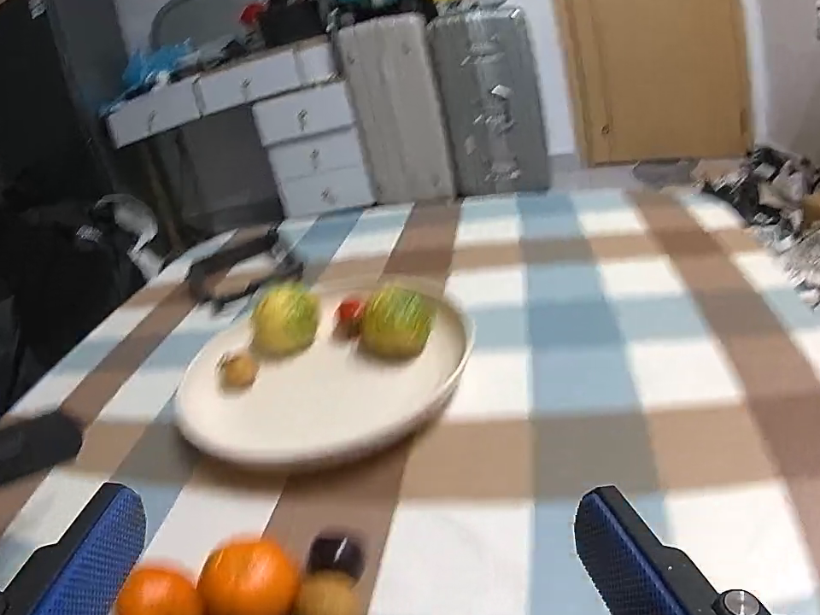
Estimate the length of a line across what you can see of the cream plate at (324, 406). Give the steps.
True size ≈ 20.3 cm
Opposite edges: (183, 434), (469, 319)
Size in the image = √((469 − 183)² + (434 − 319)²) = 308 px
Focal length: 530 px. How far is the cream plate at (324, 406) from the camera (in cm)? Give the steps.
Distance = focal length × true size ÷ size in the image = 530 × 20.3 ÷ 308 = 34.9 cm
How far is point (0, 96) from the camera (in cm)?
185.9
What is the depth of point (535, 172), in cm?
204.7
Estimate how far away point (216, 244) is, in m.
0.772
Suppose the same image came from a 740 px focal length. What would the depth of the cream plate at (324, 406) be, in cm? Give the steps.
Distance = focal length × true size ÷ size in the image = 740 × 20.3 ÷ 308 = 48.8 cm
